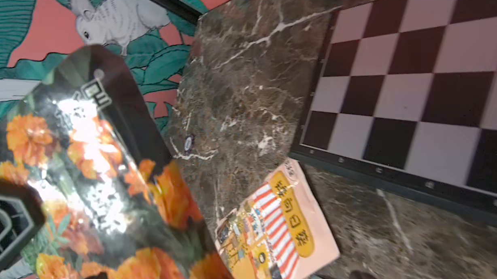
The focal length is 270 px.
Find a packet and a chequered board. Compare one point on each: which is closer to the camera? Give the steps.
Packet: at (276, 244), depth ≈ 29.3 cm
Chequered board: at (465, 89), depth ≈ 16.4 cm
Compare the depths: 16.4 < 29.3
Closer: chequered board
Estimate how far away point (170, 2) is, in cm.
69.6
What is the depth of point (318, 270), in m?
0.247
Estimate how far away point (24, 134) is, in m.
0.112
